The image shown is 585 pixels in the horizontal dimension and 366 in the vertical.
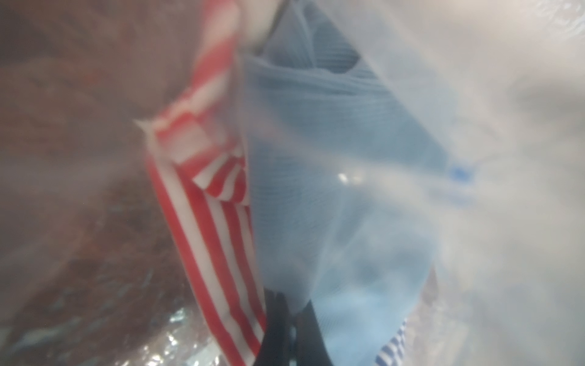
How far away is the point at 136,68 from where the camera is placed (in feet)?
0.229

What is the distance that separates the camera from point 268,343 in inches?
2.52

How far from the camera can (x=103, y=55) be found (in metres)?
0.064

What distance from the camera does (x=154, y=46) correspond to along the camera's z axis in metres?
0.073

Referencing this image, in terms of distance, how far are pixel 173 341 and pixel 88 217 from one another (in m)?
0.059

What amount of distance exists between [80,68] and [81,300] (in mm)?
69

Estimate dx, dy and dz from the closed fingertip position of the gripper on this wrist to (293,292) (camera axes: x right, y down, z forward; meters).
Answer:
(0.001, -0.006, -0.007)

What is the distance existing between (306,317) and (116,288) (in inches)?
2.69

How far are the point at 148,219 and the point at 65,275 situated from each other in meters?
0.026

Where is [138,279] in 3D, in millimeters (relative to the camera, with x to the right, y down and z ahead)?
(-57, 34, 77)

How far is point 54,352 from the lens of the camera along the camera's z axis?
64 mm

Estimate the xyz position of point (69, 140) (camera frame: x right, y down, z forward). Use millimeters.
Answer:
(-67, -12, 61)

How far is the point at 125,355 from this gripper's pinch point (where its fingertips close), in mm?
66

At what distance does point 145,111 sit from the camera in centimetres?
7.3

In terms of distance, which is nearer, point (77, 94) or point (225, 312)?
point (77, 94)

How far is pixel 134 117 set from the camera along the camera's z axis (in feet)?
0.233

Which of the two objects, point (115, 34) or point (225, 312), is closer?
point (115, 34)

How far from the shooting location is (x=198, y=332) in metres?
0.095

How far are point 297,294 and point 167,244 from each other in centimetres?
5.7

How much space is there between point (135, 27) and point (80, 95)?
2.8 cm

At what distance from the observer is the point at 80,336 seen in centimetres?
6.8

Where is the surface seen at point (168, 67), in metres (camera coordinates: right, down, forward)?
(-0.046, -0.040, 0.076)

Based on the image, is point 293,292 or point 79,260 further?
point 293,292
